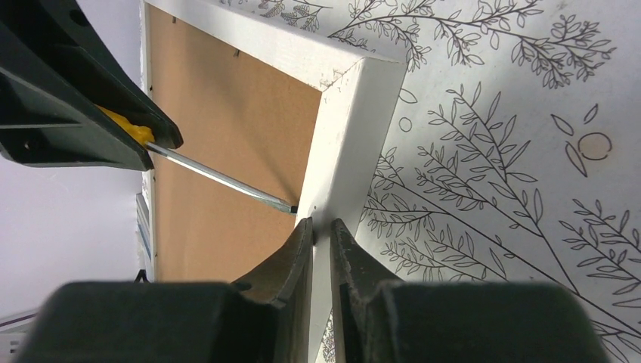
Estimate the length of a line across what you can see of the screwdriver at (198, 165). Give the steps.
Real size ~ 10.3 cm
Endpoints: (112, 120), (290, 213)
Size in the image = sqrt((290 - 112)**2 + (213 - 120)**2) = 201 px
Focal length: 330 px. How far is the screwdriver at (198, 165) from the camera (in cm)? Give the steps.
Depth = focal length * real size / size in the image = 330 * 10.3 / 201 = 16.9 cm
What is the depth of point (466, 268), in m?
0.12
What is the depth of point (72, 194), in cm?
61.8
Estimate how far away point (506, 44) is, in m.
0.10
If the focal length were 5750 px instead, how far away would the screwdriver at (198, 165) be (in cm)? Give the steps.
Depth = focal length * real size / size in the image = 5750 * 10.3 / 201 = 294.7 cm
